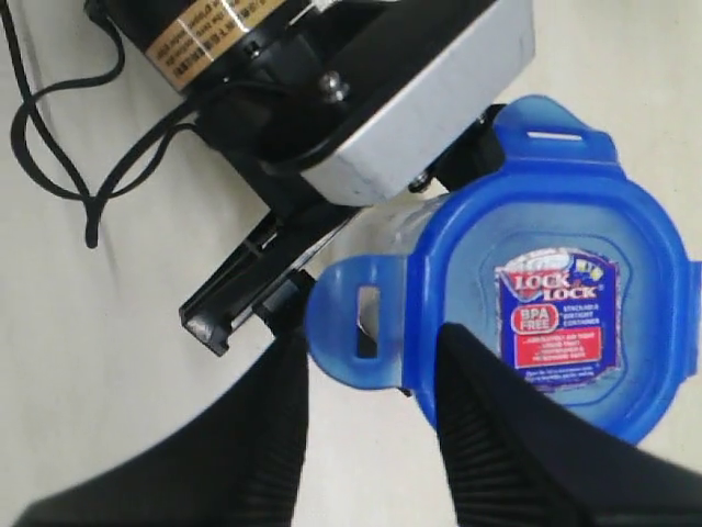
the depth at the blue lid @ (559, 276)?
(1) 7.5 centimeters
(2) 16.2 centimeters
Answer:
2
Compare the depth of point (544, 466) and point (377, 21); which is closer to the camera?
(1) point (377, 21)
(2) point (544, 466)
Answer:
2
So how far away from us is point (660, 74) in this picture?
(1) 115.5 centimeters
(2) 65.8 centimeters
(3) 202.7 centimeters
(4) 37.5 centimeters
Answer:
4
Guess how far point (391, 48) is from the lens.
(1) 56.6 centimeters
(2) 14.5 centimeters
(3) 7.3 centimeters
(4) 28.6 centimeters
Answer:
2
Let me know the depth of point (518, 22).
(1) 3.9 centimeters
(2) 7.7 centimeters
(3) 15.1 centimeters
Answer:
3
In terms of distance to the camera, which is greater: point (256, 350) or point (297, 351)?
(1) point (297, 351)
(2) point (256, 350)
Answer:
2
